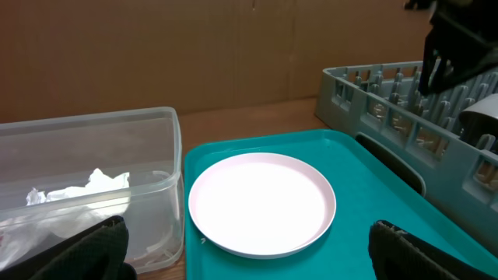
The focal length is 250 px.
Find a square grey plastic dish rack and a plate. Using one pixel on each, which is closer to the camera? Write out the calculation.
Square grey plastic dish rack: at (372, 106), depth ≈ 42.6 cm
Plate: at (261, 197), depth ≈ 34.4 cm
Comparison: 34.4 < 42.6
Answer: plate
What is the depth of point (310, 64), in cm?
63.8
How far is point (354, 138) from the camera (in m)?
0.464
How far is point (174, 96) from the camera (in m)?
0.582
